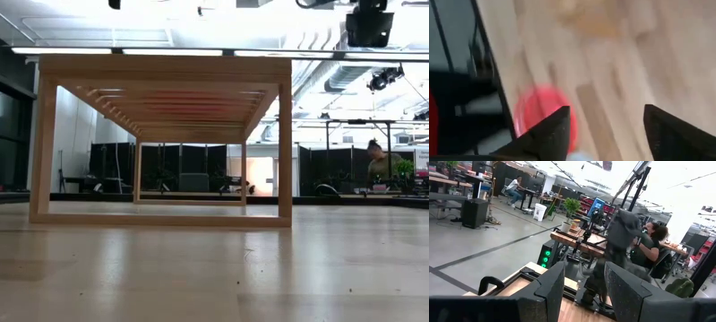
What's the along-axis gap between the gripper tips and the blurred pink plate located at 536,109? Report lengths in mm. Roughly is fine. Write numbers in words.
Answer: two hundred eighty-three millimetres
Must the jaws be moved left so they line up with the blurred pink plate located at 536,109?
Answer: yes
